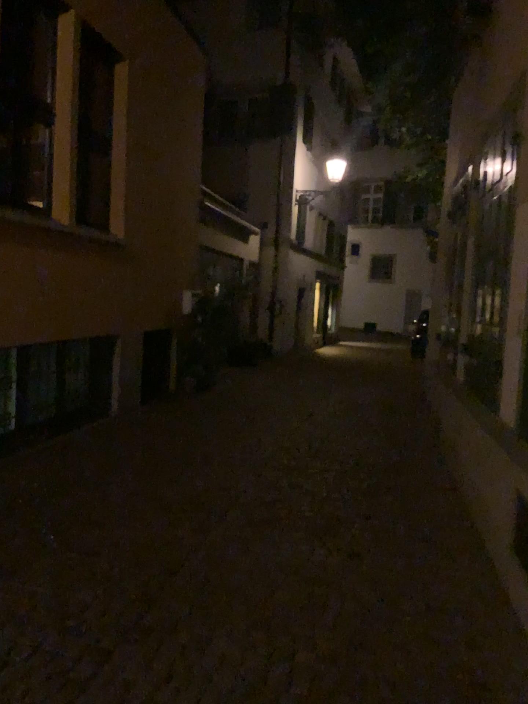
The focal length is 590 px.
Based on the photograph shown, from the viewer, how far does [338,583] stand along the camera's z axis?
3.30 metres

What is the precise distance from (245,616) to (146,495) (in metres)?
1.73

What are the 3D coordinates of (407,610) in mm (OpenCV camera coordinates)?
(735, 1359, 3016)

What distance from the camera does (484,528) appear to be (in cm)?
369

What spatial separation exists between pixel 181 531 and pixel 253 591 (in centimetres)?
87

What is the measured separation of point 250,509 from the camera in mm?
4375

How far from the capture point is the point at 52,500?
4145 mm

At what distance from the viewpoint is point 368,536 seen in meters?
3.96

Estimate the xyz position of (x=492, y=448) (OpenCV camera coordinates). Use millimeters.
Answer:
(1520, 689, 3918)

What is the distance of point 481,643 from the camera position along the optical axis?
108 inches

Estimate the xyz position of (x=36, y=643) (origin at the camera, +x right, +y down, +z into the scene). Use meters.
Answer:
(-1.00, 1.32, 2.61)

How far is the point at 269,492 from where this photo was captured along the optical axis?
4770 millimetres

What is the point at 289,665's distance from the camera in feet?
8.43

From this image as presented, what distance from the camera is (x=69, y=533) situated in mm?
3686
